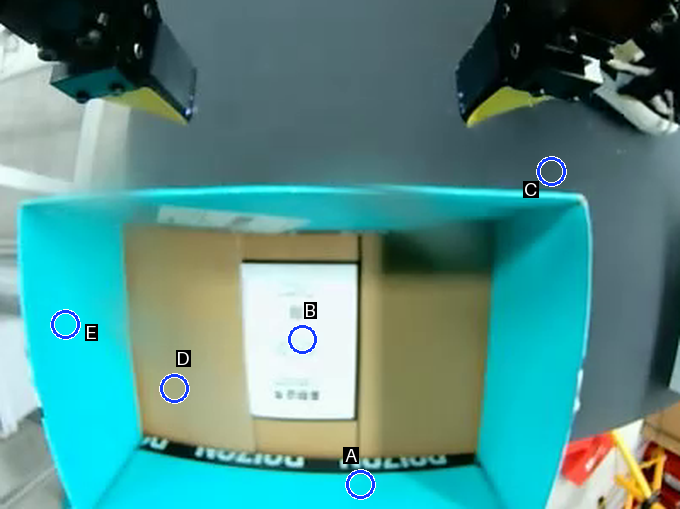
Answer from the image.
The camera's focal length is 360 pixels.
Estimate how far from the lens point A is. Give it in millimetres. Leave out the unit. 305
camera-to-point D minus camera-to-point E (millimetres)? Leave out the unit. 103
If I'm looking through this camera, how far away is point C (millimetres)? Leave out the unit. 355
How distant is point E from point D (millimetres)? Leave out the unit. 145
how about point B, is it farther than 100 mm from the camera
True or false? True
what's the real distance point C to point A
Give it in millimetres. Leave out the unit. 392
